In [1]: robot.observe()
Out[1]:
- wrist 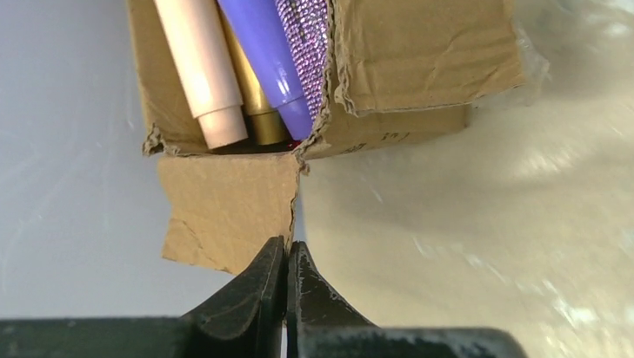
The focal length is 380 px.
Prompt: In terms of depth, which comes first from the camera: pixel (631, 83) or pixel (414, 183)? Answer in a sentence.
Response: I'd say pixel (631, 83).

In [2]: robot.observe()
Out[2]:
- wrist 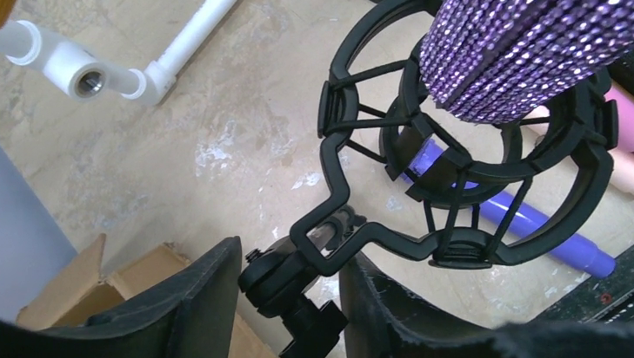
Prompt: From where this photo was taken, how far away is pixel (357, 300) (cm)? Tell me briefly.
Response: Depth: 9.4 cm.

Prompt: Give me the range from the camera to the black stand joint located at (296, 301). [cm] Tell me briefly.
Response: About 10.8 cm.

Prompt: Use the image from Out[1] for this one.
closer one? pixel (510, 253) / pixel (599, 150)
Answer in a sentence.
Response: It's pixel (599, 150).

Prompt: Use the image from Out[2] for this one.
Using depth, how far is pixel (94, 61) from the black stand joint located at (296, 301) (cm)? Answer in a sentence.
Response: That's roughly 28.7 cm.

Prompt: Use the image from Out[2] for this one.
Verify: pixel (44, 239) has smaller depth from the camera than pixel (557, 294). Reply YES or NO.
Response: NO

